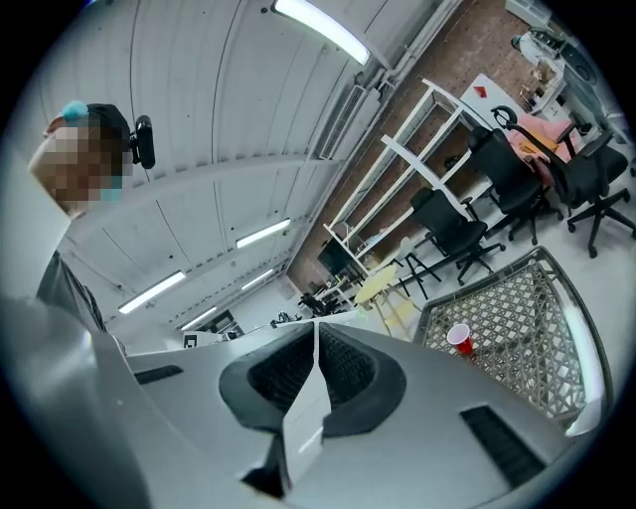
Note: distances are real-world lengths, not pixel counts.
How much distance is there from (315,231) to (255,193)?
2375 millimetres

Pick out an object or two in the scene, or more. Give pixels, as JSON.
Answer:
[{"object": "red cup", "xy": [459, 339]}, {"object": "table", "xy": [542, 299]}]

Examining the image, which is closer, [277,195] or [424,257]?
[424,257]

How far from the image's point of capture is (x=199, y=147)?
3.712 ft

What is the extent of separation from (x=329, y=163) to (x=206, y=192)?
2161 millimetres

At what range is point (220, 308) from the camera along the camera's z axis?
14.921 ft

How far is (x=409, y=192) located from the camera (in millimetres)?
2298

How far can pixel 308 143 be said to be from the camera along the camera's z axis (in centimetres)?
215.5

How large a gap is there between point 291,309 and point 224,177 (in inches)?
190.91

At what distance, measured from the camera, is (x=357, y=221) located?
3343 mm

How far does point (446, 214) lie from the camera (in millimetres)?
1479

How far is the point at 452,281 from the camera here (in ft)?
4.869

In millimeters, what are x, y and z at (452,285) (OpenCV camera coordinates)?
(1623, 413, 1435)

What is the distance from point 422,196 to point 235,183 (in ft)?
8.286

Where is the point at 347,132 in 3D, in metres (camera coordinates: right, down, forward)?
(0.475, -1.916, 2.039)

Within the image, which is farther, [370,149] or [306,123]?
[370,149]

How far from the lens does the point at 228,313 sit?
4750 mm
